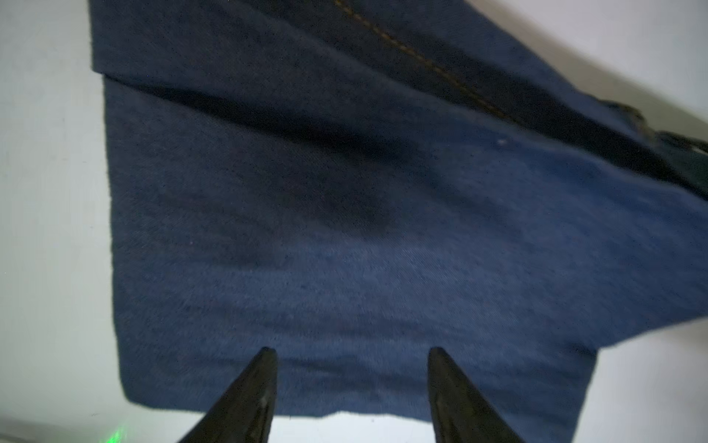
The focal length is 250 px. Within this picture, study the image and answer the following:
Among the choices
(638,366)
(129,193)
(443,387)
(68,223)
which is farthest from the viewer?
(638,366)

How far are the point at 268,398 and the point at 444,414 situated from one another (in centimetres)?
5.9

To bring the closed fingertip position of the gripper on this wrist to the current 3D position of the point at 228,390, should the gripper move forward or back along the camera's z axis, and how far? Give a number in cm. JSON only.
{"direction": "back", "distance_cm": 2.3}

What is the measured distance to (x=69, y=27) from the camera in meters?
0.108

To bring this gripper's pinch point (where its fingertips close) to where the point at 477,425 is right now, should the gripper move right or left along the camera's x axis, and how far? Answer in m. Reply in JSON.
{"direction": "right", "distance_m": 0.031}

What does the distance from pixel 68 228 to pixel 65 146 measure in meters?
0.045

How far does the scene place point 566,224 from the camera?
0.127 meters

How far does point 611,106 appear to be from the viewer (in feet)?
0.423

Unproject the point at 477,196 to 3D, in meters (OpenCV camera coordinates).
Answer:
(0.062, -0.012, 0.123)

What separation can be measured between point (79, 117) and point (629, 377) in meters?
0.398

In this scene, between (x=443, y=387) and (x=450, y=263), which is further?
(x=450, y=263)

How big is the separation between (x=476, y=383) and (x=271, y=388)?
0.146 meters

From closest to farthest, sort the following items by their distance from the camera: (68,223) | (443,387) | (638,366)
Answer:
(443,387)
(68,223)
(638,366)

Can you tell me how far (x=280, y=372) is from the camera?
156 millimetres

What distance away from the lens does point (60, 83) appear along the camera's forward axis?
0.115 m

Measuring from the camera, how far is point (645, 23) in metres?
0.126

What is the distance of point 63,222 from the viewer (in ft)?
0.457

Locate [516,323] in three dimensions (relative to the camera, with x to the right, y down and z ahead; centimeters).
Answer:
(9.8, 5.7, 14.8)

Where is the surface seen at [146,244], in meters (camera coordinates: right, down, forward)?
(-0.100, 0.011, 0.120)

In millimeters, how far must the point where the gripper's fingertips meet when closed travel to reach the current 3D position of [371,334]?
55

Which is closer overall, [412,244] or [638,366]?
[412,244]

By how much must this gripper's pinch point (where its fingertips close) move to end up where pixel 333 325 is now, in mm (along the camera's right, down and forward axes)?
(-11, 6, 51)

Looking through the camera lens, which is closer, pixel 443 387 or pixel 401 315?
pixel 443 387

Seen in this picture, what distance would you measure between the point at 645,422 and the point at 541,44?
321 millimetres

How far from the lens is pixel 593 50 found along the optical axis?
12.8 cm

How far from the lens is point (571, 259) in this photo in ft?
0.444

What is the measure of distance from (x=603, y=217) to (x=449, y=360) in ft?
0.375
